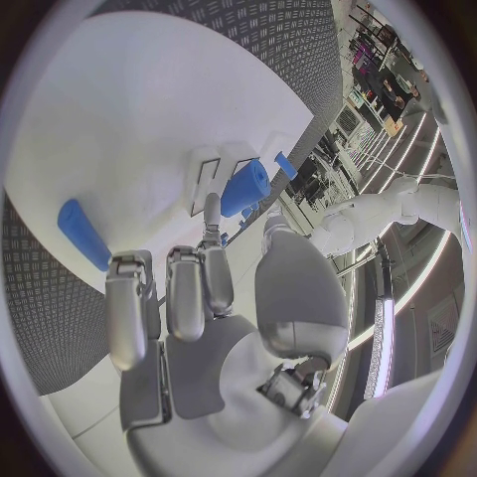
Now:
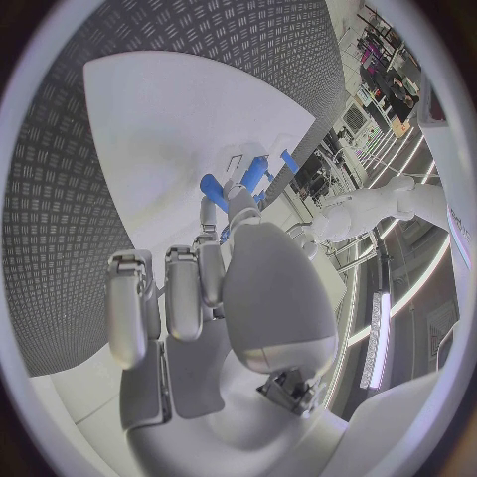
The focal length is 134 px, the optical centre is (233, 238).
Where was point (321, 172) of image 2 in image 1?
[316, 175]
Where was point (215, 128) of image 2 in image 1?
[172, 122]
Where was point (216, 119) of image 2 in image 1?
[171, 108]
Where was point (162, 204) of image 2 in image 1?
[115, 235]
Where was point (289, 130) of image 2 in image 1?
[285, 128]
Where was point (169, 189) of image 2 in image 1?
[119, 216]
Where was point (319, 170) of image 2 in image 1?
[314, 174]
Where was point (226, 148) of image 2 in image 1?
[196, 151]
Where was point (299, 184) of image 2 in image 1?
[294, 189]
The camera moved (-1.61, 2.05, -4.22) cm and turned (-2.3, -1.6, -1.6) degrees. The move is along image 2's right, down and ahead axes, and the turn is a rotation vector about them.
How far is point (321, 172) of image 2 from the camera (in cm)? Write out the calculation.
Match in image 1: (316, 175)
Lens distortion: too large to triangulate
Depth ≈ 151.3 cm
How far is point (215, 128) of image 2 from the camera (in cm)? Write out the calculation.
Match in image 1: (172, 122)
Lens distortion: too large to triangulate
Depth ≈ 10.4 cm
